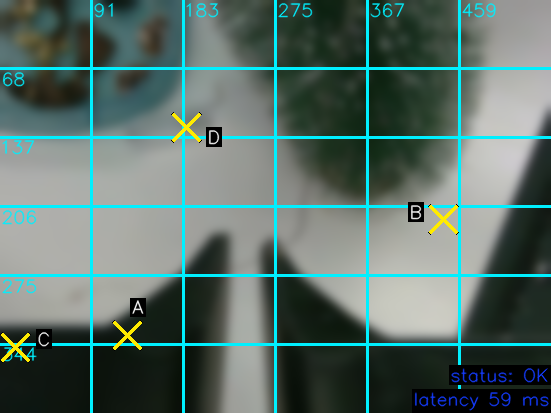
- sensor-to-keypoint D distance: 0.423 m
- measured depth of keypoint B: 0.402 m
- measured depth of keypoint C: 0.032 m
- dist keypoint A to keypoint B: 0.369 m
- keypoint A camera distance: 0.072 m
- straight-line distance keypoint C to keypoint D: 0.404 m
